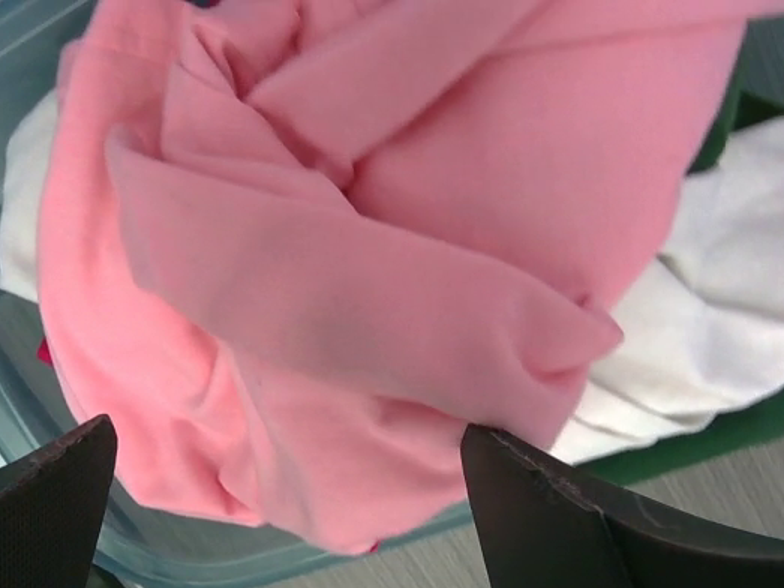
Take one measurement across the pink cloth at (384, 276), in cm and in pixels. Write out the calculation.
True size ≈ 20.4 cm
Edges: (39, 276), (634, 276)
Size in the image = 634 - 39 = 595 px
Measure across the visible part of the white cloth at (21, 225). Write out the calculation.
True size ≈ 7.8 cm
Edges: (13, 295), (35, 107)
Size in the image = √((35 - 13)² + (295 - 107)²) = 189 px
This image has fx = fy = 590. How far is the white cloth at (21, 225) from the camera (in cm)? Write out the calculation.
Distance = focal length × true size / size in the image = 590 × 7.8 / 189 = 24.3 cm
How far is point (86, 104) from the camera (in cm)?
20.3
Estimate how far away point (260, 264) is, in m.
0.149
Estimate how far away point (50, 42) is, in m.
0.226
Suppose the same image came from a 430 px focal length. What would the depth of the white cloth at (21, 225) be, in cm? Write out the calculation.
Distance = focal length × true size / size in the image = 430 × 7.8 / 189 = 17.7 cm
